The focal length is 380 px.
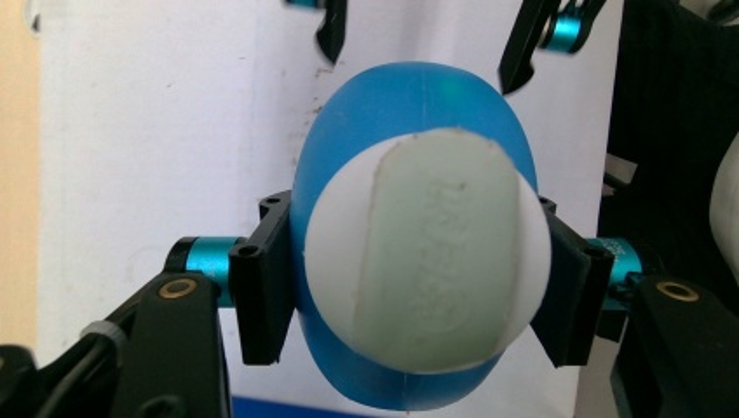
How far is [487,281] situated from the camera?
6.0 centimetres

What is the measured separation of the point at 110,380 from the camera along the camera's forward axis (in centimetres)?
6.2

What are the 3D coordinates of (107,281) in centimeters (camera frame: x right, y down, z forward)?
(-24.2, 6.8, 34.8)

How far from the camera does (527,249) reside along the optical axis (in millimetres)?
62

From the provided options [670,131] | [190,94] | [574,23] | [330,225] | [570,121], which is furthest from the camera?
[670,131]

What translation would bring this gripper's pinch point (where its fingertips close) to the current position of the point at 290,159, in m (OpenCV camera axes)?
(-0.078, -0.049, 0.217)

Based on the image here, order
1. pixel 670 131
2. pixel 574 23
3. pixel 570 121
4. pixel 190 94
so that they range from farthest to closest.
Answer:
pixel 670 131 → pixel 190 94 → pixel 570 121 → pixel 574 23

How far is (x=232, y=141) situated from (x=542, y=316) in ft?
0.998

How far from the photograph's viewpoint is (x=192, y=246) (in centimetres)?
8.4

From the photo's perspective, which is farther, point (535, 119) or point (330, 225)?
point (535, 119)

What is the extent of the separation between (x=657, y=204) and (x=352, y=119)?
1.687 feet

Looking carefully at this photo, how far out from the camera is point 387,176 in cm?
5.9

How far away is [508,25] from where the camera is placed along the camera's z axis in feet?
1.025

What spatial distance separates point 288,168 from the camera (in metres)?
0.330

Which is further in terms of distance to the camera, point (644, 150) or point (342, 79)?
point (644, 150)

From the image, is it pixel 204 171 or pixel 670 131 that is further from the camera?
pixel 670 131

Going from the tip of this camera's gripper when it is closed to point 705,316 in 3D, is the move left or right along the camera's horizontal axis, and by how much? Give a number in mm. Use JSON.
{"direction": "right", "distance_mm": 46}

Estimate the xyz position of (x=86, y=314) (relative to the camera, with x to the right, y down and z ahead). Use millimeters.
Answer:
(-265, 100, 352)

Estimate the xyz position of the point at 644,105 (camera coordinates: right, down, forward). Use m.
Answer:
(0.318, -0.118, 0.430)

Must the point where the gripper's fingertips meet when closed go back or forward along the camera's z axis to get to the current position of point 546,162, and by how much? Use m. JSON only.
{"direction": "forward", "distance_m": 0.203}

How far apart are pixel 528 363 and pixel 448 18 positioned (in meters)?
0.302

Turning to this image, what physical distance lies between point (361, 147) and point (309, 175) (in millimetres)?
15

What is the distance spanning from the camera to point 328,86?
326mm

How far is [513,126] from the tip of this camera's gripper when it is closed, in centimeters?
4.4

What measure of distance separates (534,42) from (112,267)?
382 mm

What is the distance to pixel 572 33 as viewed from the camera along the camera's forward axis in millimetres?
146

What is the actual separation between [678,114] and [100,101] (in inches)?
23.50
